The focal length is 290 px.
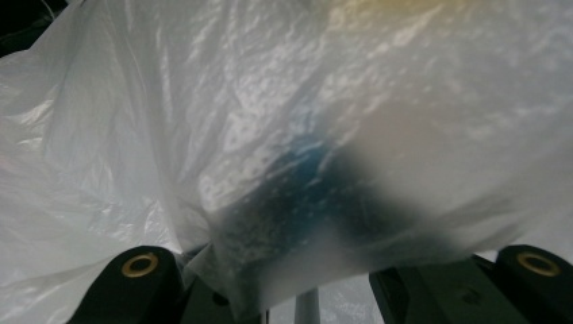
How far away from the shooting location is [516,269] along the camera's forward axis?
0.055 meters

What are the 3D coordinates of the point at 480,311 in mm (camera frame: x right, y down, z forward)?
(30, 23, 45)

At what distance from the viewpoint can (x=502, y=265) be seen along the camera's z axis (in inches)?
2.28

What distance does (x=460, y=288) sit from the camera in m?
0.049

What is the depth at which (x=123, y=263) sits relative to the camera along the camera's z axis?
0.058 m

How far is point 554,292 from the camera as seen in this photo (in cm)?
5.0

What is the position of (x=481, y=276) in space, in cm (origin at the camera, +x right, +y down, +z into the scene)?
(3.5, 2.0, 5.2)

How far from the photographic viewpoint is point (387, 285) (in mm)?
62

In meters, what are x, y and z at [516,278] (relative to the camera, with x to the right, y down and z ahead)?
(0.043, 0.022, 0.054)

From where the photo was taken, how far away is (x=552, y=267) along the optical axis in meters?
0.056

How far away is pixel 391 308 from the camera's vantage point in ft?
0.198

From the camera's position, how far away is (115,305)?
4.8cm
